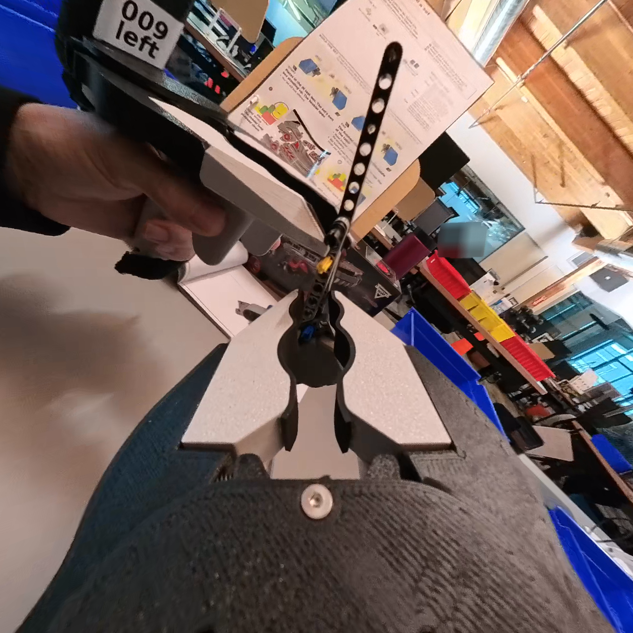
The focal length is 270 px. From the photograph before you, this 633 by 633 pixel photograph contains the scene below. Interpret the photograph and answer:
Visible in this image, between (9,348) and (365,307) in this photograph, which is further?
(365,307)

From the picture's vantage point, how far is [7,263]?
208 millimetres

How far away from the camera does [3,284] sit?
19.8cm

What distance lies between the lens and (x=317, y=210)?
0.479ft

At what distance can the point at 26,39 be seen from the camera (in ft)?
0.890

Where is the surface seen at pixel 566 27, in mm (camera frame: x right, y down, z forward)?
(2713, -3135, 2882)

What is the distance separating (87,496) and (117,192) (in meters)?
0.179

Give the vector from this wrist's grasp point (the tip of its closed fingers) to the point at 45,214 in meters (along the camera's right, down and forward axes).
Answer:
(-0.166, -0.048, 0.010)

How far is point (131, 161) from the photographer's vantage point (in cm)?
12.9

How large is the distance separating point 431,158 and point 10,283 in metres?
1.712

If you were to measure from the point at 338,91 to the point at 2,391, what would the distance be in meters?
0.590

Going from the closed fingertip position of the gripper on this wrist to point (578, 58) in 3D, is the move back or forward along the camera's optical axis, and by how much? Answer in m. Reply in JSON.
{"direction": "forward", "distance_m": 2.822}

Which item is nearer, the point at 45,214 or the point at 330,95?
the point at 45,214

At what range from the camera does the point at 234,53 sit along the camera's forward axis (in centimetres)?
172.2

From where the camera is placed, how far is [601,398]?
3.675m

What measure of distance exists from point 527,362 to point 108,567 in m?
2.305

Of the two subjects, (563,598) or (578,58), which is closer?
(563,598)

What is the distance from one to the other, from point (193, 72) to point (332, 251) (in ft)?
9.767

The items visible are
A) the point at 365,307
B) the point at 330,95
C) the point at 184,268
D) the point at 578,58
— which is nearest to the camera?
the point at 184,268

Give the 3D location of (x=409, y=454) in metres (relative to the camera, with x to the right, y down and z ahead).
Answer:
(0.022, 0.032, 0.062)

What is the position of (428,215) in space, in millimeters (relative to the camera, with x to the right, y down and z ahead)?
(1057, -951, 2508)

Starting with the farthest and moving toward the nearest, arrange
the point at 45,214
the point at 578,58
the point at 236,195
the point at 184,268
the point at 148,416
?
the point at 578,58 → the point at 184,268 → the point at 45,214 → the point at 236,195 → the point at 148,416

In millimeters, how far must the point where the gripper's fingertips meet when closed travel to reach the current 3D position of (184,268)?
209

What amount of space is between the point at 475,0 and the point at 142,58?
4.925m

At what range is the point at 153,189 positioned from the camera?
12.9cm

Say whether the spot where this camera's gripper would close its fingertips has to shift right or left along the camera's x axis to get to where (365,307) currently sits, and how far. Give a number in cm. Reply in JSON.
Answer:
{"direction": "right", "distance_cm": 7.8}

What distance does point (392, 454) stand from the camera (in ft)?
0.206
